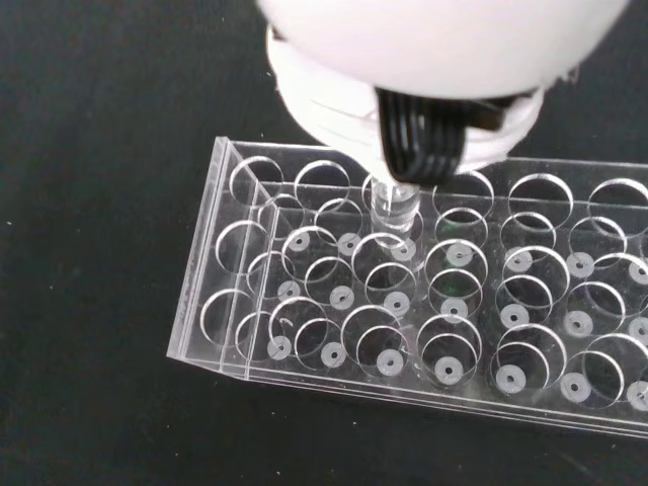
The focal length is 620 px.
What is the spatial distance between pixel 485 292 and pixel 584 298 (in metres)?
0.038

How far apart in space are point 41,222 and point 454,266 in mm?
200

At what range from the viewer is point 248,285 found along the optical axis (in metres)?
0.249

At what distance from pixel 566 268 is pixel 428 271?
0.055m

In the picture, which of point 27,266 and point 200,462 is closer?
point 200,462

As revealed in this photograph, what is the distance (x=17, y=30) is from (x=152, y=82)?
0.303 ft

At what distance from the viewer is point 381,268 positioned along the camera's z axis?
10.51 inches

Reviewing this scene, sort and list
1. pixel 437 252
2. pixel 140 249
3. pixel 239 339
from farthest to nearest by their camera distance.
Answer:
pixel 140 249 → pixel 437 252 → pixel 239 339

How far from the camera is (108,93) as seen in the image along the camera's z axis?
12.72 inches

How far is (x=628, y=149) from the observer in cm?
26.9

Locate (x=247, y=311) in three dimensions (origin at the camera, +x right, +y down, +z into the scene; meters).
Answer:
(-0.032, 0.028, 0.253)

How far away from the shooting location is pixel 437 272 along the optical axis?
26.3cm

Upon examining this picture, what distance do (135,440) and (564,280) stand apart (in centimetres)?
19.2

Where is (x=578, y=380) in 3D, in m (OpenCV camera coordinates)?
(0.098, 0.053, 0.242)

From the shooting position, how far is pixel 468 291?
0.259 metres

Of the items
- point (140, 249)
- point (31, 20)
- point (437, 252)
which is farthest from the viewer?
point (31, 20)

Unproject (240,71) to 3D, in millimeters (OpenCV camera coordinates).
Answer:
(-44, -88, 314)

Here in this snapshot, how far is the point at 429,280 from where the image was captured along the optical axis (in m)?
0.263

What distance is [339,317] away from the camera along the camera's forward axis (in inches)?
10.41

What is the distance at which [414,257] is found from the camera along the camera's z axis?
10.48 inches

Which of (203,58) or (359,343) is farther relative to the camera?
(203,58)

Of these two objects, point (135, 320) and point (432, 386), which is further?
point (135, 320)

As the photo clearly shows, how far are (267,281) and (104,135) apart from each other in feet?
0.393
